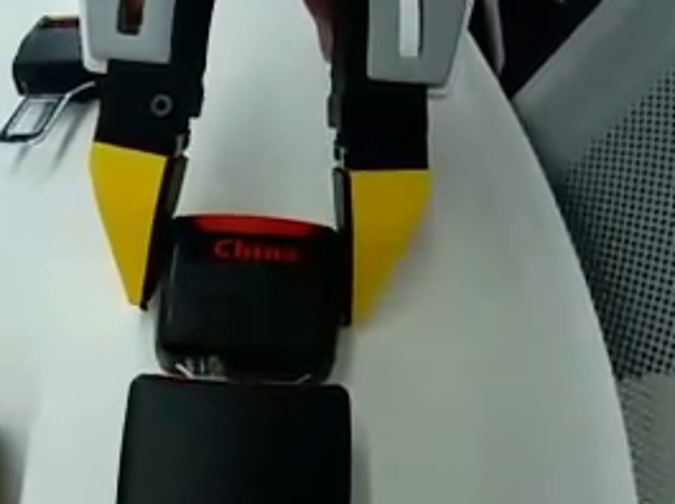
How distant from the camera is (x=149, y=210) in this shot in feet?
0.443

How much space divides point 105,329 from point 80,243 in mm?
37

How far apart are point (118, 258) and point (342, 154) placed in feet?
0.221

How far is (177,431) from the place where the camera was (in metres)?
0.100

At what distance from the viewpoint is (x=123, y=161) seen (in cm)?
13.1

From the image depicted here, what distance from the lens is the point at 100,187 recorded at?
132 millimetres

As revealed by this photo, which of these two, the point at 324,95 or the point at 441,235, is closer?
the point at 441,235

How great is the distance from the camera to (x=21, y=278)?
158 mm

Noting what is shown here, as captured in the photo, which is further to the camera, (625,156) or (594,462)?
(625,156)

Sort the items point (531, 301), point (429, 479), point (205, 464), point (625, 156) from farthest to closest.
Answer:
point (625, 156) → point (531, 301) → point (429, 479) → point (205, 464)

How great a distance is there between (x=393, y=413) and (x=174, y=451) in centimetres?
7.4

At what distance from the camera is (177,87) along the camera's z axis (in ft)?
0.425

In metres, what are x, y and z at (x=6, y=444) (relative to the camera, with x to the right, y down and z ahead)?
(-0.092, 0.053, 0.124)

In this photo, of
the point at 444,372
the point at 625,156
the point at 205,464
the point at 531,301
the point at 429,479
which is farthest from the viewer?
the point at 625,156

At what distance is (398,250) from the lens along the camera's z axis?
0.148m

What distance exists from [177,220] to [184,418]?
63mm

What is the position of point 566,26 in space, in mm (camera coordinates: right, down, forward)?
(124, -120, 249)

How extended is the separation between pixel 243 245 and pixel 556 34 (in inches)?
8.56

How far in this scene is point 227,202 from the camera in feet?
0.627

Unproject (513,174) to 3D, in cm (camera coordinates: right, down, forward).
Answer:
(7.9, -3.6, 23.1)

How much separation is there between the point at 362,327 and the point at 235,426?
0.073 m

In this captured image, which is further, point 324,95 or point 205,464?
point 324,95

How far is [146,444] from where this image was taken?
0.098 metres
